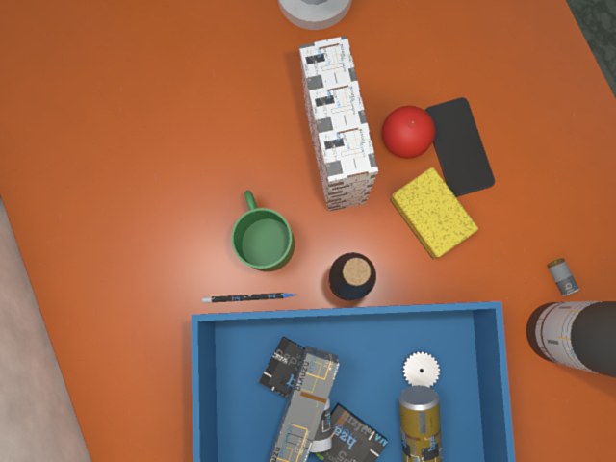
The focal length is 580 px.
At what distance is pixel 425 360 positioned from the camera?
82.4 centimetres

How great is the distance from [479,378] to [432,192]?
27.6 cm

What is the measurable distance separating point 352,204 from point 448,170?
0.511 feet

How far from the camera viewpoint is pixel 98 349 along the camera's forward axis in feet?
2.84

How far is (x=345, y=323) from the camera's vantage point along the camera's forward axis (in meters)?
0.86

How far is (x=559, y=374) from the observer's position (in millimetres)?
840

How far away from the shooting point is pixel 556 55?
902mm

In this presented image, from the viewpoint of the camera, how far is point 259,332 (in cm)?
85.8

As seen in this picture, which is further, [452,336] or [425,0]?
[425,0]

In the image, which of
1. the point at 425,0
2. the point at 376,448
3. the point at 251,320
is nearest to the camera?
the point at 376,448

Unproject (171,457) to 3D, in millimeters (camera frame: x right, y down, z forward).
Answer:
(-199, 331, 842)

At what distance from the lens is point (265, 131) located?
0.90 meters

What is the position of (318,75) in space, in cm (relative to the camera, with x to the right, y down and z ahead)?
(1.2, -18.3, 68.0)

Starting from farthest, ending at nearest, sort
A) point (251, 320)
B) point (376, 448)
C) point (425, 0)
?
point (425, 0)
point (251, 320)
point (376, 448)

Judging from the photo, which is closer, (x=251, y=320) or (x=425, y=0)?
(x=251, y=320)

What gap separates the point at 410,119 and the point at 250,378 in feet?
1.45

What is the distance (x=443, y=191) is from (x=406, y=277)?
0.458 feet

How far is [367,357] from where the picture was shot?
0.85 m

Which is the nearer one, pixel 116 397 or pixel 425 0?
pixel 116 397

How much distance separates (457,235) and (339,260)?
21.0 centimetres

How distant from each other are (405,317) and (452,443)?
7.49 inches

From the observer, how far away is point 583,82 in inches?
35.24

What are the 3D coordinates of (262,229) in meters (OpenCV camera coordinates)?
(-0.070, -0.002, 0.877)
